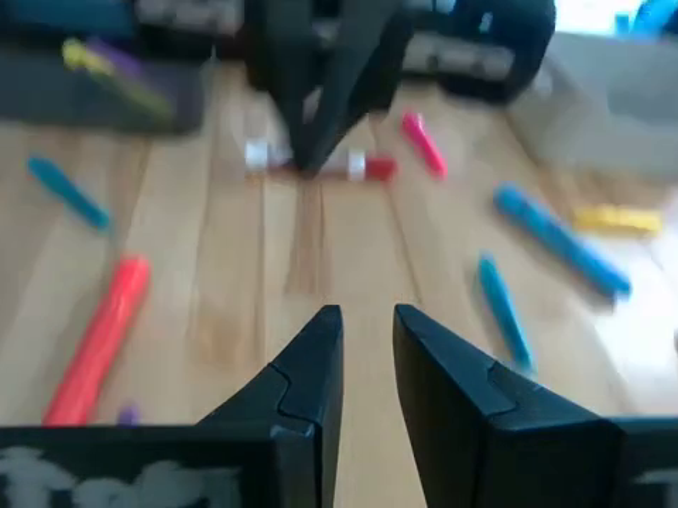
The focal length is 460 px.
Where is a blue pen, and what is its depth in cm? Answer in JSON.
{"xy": [519, 206], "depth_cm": 36.1}
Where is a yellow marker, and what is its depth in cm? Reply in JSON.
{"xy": [612, 219], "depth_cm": 38.1}
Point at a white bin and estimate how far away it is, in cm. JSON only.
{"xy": [632, 106], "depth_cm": 52.3}
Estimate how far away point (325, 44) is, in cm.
20.0
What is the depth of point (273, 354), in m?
0.258
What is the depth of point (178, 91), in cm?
33.0
